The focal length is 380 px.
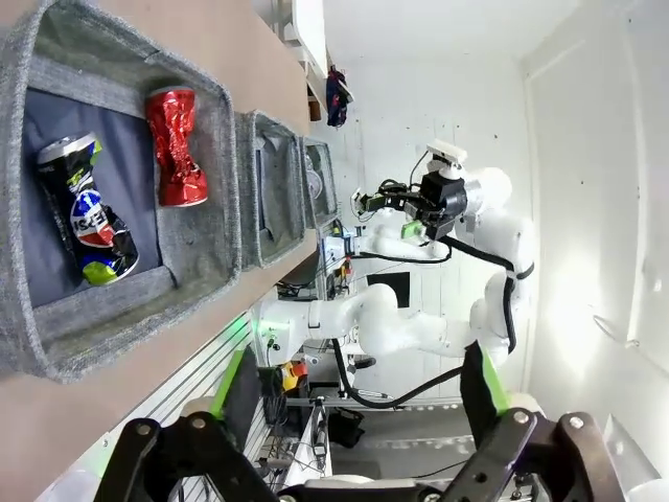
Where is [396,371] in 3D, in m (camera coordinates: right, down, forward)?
(0.624, 1.238, 3.922)

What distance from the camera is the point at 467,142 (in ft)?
11.487

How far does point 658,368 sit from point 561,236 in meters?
1.536

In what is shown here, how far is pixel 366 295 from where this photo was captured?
3.470 ft

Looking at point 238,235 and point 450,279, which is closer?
point 238,235

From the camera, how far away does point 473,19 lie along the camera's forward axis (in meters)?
2.426

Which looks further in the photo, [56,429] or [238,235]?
[238,235]

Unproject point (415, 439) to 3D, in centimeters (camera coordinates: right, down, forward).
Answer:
(78.8, 187.8, 352.9)

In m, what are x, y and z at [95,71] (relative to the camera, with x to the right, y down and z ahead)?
(-0.209, -0.159, 0.250)

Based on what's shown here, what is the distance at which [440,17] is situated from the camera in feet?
8.153

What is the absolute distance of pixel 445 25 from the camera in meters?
2.617

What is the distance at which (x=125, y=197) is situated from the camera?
0.325 meters

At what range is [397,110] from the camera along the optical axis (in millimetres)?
3566

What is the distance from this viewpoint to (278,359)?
107.4 cm

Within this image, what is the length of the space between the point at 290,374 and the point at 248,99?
80.2 centimetres

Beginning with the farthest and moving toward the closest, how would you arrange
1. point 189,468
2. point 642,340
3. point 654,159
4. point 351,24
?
1. point 351,24
2. point 642,340
3. point 654,159
4. point 189,468

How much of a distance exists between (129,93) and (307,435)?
3.660 ft

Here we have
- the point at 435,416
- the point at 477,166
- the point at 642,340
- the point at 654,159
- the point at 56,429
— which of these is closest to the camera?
the point at 56,429

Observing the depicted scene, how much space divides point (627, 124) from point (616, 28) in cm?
60.6

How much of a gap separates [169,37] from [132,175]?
0.203m

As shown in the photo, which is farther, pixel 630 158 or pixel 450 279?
pixel 450 279

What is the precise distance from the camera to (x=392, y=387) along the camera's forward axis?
155.84 inches

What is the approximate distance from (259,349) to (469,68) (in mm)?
3537
